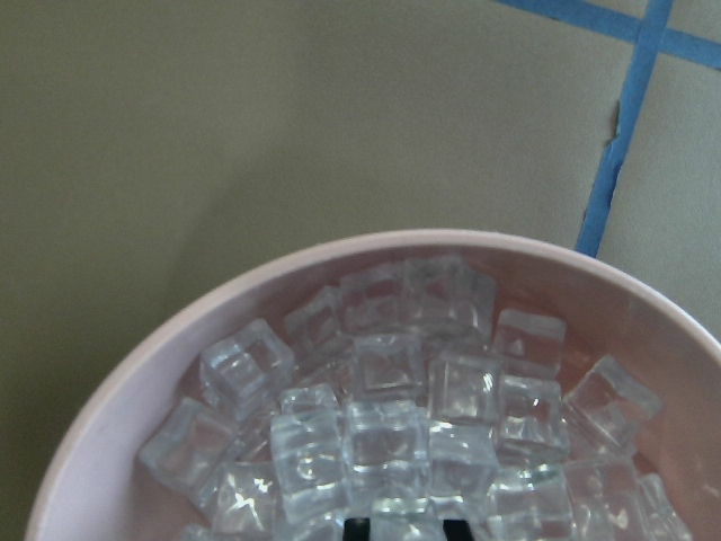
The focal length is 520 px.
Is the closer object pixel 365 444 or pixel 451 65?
pixel 365 444

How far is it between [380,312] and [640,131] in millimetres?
142

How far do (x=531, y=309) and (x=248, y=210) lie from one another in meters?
0.116

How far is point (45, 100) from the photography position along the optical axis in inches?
8.03

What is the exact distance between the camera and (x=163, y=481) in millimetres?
169

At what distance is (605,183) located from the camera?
220 millimetres

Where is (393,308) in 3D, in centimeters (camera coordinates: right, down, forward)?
(1.0, 1.2, 16.4)

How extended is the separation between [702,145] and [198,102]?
0.692ft

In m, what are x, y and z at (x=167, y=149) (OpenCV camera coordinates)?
(-0.078, -0.048, 0.209)

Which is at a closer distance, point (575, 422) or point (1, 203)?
point (575, 422)

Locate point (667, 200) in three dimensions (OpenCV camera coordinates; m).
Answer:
(0.131, -0.029, 0.223)

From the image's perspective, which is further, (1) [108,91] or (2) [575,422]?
(1) [108,91]

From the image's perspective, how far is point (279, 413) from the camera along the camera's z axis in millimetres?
171

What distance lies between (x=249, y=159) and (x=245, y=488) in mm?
123

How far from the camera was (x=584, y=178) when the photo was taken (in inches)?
8.65

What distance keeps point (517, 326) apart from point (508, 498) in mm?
55

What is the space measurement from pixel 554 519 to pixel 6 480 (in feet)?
0.719

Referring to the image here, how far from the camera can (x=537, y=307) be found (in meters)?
0.175

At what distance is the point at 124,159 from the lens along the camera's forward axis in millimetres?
208

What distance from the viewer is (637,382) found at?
16.8cm

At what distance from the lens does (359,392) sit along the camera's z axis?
0.171 m
